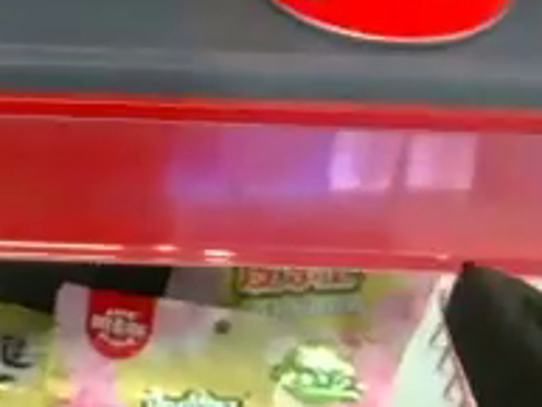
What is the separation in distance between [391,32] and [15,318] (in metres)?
0.477

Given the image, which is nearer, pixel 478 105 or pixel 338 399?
pixel 478 105

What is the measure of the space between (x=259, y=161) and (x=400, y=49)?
4.5 cm

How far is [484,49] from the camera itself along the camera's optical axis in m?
0.249

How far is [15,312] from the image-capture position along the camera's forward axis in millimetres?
659

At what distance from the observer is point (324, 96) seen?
0.761 ft

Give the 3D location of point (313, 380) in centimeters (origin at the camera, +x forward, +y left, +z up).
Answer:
(46.8, -2.0, -8.8)

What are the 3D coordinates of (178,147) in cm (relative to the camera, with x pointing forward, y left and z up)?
(22.4, 2.2, 1.3)

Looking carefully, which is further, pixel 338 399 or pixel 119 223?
pixel 338 399

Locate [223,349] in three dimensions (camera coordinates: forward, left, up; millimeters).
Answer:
(469, 24, -73)

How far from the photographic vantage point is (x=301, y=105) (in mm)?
230

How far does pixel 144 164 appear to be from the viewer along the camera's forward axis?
0.224 metres

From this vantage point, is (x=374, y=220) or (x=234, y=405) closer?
(x=374, y=220)

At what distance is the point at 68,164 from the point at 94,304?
0.257 m

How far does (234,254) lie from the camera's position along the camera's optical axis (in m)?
0.235

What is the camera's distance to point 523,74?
0.797ft

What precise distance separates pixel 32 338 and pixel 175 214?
0.446 meters

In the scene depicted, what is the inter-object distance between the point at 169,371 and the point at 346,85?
269mm

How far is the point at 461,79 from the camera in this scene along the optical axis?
239mm

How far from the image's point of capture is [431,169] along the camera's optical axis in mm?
240

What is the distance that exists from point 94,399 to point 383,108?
0.288 m
